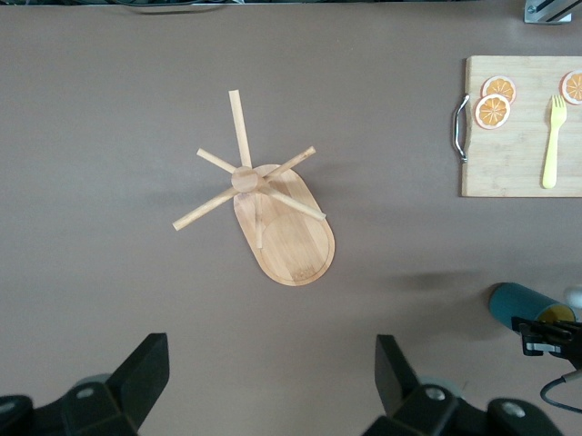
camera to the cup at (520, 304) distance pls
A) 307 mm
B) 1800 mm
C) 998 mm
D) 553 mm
D
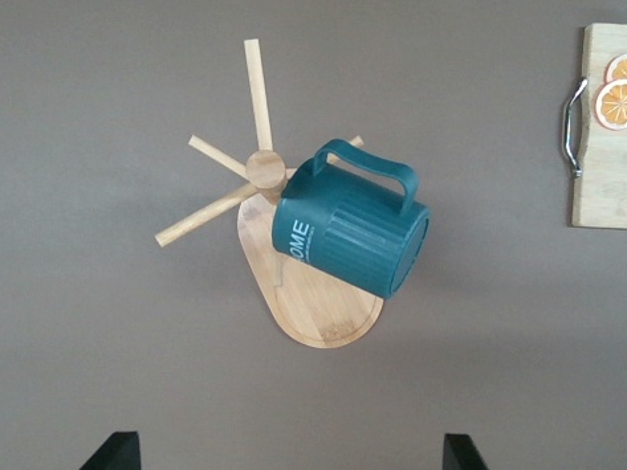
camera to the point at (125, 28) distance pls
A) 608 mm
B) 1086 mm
A
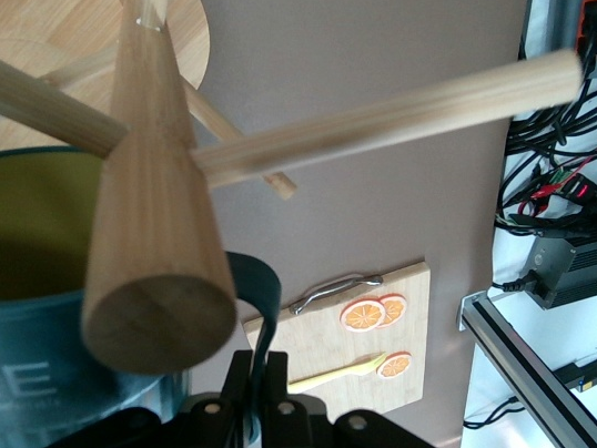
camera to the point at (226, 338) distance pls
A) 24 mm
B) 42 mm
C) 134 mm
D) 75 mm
D
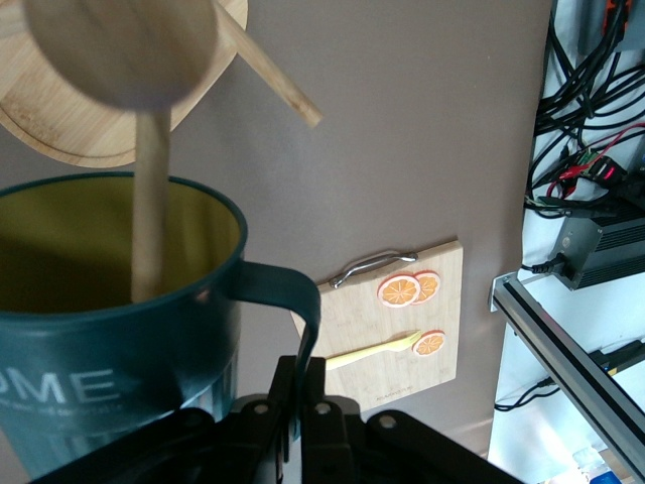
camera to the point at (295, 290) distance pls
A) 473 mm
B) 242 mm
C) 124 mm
C
